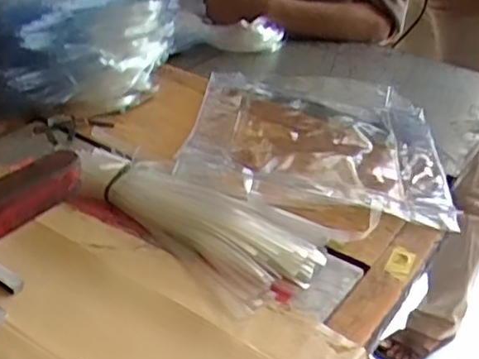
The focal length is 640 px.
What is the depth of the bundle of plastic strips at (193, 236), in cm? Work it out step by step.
Edge pixels: (80, 152), (305, 289)
True size ≈ 23.5 cm
Apparent size = √((305 - 80)² + (289 - 152)²) = 263 px
Depth = focal length · true size / apparent size = 640 · 23.5 / 263 = 57.2 cm
